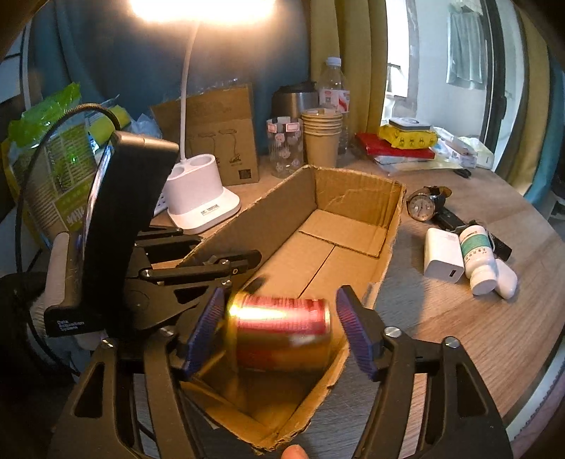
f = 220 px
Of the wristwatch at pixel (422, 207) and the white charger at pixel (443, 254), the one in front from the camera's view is the white charger.
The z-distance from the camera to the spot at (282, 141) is thirty-four centimetres.
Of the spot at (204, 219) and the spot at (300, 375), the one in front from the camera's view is the spot at (300, 375).
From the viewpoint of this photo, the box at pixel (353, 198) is twenty-six centimetres away.
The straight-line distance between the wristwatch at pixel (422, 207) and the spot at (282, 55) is thirty-eight centimetres.
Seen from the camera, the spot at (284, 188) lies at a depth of twenty-four centimetres.
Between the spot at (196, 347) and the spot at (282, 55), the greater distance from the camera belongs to the spot at (282, 55).
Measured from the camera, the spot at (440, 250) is nineteen centimetres away.
